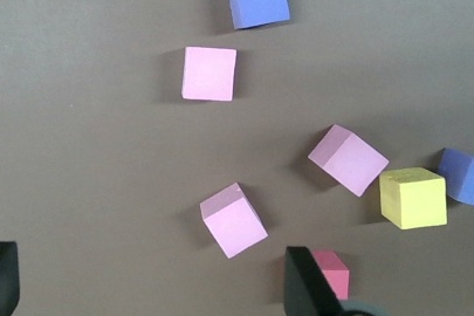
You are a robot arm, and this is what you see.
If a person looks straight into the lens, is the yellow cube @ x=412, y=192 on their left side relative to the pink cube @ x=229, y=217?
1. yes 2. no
1
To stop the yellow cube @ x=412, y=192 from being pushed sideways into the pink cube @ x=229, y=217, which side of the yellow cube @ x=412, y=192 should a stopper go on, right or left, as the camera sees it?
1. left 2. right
1
